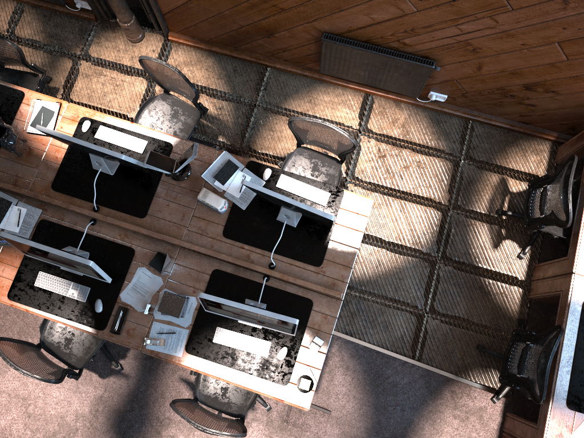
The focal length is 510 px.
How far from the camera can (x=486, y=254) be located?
4789 millimetres

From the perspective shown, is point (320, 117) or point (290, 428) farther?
point (320, 117)

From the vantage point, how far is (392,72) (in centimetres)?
458

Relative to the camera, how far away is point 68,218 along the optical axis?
4.14 metres

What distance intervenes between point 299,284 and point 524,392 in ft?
6.57

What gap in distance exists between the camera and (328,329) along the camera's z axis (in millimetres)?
3937

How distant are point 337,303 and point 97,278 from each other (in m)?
1.87

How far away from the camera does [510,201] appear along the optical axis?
4.89 metres

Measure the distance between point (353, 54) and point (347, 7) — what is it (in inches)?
20.4

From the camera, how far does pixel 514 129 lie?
499 cm

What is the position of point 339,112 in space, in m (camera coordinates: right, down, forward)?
(0.48, -1.07, 5.10)

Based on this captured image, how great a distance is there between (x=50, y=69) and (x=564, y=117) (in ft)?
16.6

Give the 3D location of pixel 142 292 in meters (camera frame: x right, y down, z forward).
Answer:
(-1.18, 0.58, 4.01)

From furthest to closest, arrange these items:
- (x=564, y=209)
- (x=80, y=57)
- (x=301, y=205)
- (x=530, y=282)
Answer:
(x=80, y=57) > (x=530, y=282) > (x=564, y=209) > (x=301, y=205)

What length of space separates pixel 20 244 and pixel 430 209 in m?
3.54

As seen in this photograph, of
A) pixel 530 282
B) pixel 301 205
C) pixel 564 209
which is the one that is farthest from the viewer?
pixel 530 282

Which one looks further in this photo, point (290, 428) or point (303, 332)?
point (290, 428)

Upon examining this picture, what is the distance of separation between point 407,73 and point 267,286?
7.45 ft

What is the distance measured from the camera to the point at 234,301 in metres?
3.44

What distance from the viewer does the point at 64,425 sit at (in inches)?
177

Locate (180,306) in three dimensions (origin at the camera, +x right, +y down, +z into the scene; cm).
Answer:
(-86, 67, 389)

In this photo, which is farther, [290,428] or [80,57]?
[80,57]

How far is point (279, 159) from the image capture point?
501cm
